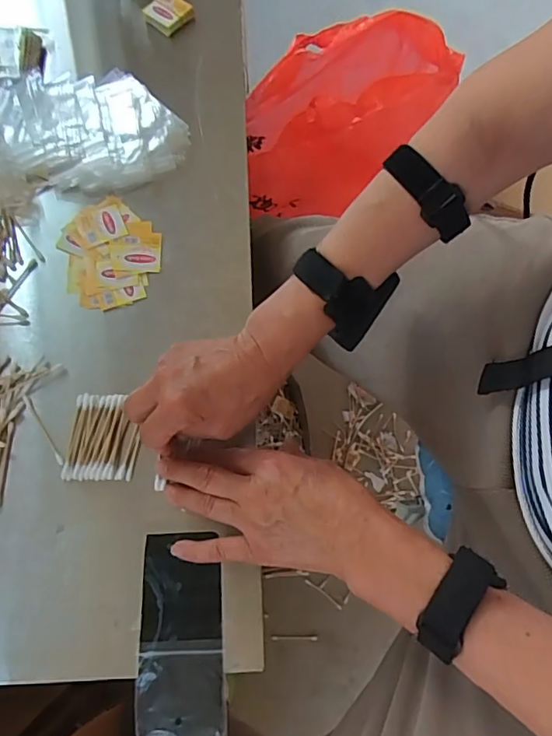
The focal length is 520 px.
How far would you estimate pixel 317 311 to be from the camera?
368 mm

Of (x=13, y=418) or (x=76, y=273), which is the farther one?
(x=76, y=273)

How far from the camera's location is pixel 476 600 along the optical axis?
300 millimetres

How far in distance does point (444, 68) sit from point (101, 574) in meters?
0.919

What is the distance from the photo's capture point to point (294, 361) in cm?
38.4

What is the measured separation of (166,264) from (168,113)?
0.561 ft

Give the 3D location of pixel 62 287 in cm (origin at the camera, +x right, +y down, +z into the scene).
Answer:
(-20.0, -7.5, 49.2)

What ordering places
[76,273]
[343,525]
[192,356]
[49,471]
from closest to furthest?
1. [343,525]
2. [192,356]
3. [49,471]
4. [76,273]

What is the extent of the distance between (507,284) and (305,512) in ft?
0.792

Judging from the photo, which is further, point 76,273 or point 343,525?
point 76,273

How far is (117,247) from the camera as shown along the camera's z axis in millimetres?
503

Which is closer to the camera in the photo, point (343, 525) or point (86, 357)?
point (343, 525)

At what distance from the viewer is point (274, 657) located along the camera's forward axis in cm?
81.0

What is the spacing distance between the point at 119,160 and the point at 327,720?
81.1 cm

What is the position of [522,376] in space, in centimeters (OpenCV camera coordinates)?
(16.3, 0.5, 34.8)

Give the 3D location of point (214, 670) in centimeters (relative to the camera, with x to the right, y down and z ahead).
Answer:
(-4.6, 22.6, 39.2)

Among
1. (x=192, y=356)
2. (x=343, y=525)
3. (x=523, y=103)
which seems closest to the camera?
(x=523, y=103)

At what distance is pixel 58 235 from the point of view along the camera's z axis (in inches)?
20.08

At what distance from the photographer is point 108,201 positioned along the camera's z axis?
0.520 m

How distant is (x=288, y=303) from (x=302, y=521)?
0.496ft

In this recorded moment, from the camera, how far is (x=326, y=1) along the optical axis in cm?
131.4

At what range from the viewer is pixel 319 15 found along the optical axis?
1352 millimetres

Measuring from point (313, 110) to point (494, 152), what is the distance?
0.573 metres
